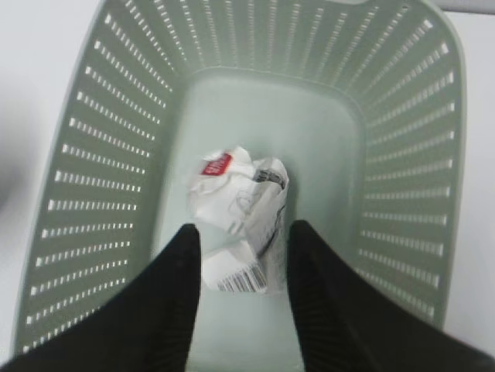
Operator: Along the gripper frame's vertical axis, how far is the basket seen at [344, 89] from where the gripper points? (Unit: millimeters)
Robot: 25 millimeters up
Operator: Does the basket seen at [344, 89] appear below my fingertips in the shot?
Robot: No
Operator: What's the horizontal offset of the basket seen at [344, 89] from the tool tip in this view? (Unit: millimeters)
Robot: 60 millimeters right
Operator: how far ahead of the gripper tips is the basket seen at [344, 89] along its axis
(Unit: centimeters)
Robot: Roughly 12.1 centimeters
